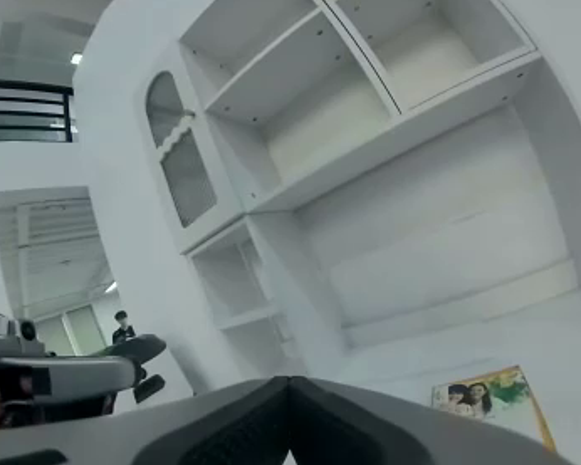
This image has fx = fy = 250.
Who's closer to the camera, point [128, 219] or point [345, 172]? The nearer one is point [345, 172].
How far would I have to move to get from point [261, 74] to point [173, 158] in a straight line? That's roughly 36.7 cm.
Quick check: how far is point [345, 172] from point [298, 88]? ~33.1 cm
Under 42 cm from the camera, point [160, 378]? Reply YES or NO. NO
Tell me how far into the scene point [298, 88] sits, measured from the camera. Point [298, 88] sits about 73.0 cm away.
